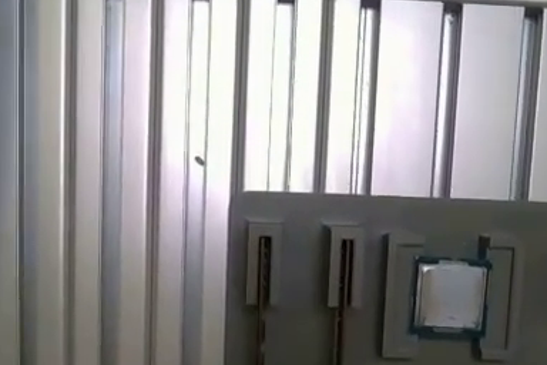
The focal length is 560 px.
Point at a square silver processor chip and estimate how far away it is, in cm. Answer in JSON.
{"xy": [452, 288], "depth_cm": 25.9}
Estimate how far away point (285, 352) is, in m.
0.270
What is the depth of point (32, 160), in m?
0.266
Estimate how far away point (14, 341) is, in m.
0.274
